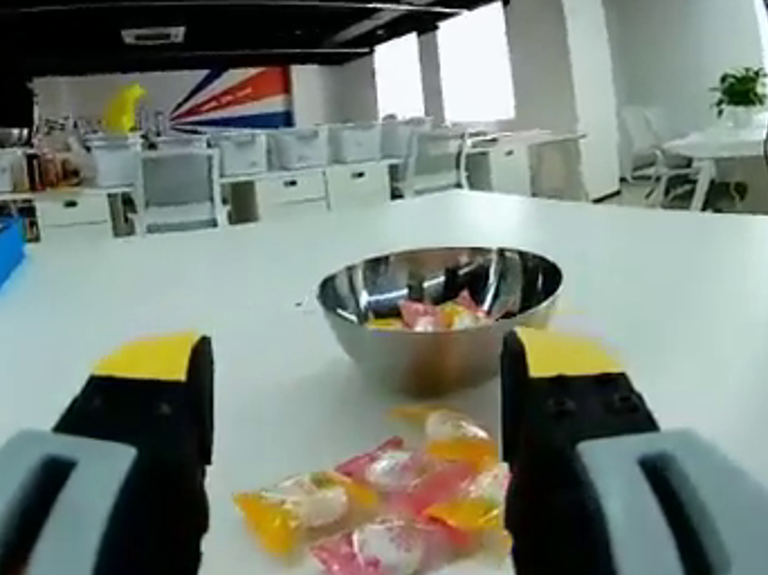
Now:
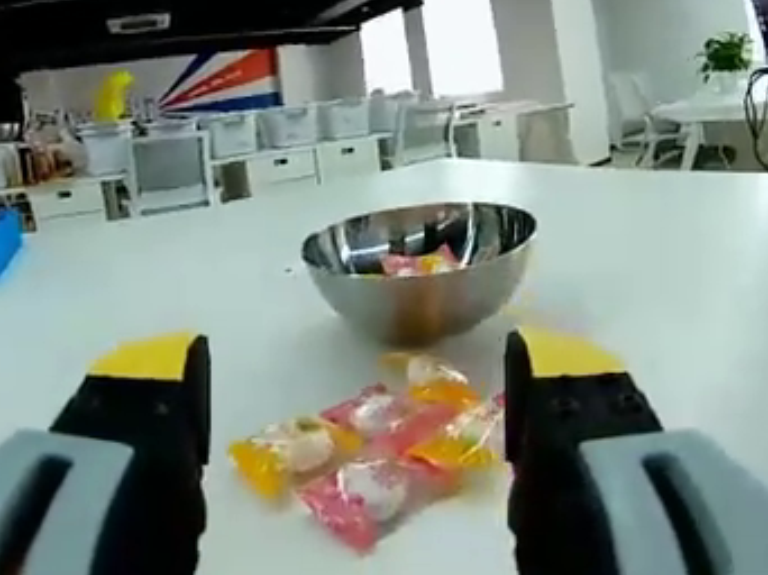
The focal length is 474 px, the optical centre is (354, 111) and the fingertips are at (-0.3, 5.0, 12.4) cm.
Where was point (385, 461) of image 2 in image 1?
[403, 523]
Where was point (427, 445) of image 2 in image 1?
[446, 506]
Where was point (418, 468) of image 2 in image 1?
[436, 529]
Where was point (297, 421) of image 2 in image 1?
[312, 476]
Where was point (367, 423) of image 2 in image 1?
[383, 479]
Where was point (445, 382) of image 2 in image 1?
[465, 439]
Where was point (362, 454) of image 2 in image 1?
[379, 514]
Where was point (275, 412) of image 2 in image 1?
[288, 463]
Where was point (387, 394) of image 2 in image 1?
[404, 449]
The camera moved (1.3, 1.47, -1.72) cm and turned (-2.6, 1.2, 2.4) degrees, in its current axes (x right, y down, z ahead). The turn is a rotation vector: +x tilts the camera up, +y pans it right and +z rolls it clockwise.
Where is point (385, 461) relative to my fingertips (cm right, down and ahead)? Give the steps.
Same point in image 1: (403, 523)
Lens distortion: too large to triangulate
Depth by eye ≈ 19.2 cm
Right of the camera ≈ 1.6 cm
Down from the camera ≈ 17.8 cm
Offset = (right, down, depth) − fingertips = (1.6, 17.8, 19.2) − (-0.3, 5.0, 12.4) = (1.9, 12.8, 6.8) cm
Would closing now pinch that exact spot? no
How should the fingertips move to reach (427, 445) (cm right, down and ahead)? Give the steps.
Same point in image 1: (446, 506)
Lens distortion: too large to triangulate
Depth by eye ≈ 20.1 cm
Right of the camera ≈ 3.8 cm
Down from the camera ≈ 17.5 cm
Offset = (right, down, depth) − fingertips = (3.8, 17.5, 20.1) − (-0.3, 5.0, 12.4) = (4.1, 12.5, 7.7) cm
Would closing now pinch that exact spot? no
